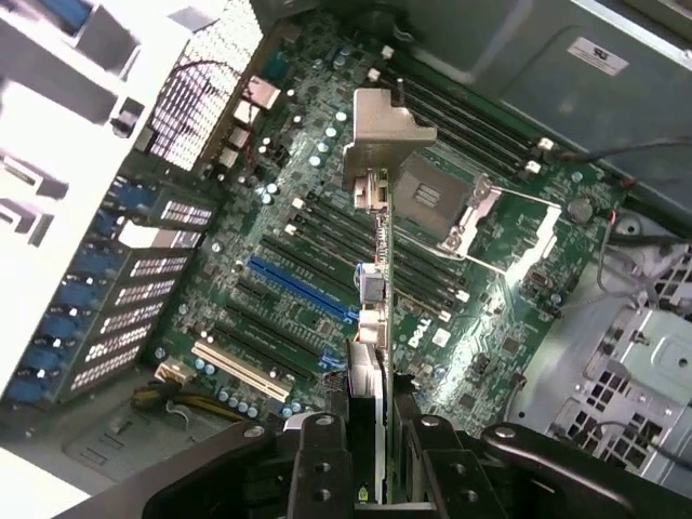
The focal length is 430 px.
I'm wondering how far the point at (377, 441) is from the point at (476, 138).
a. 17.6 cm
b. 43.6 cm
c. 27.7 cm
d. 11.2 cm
c

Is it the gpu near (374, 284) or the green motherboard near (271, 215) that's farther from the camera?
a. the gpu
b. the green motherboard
b

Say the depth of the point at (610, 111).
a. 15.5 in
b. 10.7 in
b

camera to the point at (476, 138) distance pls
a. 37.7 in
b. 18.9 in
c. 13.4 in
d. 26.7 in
c

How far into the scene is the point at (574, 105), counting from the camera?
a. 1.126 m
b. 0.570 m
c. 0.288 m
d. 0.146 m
c

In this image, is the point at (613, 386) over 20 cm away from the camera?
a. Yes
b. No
a

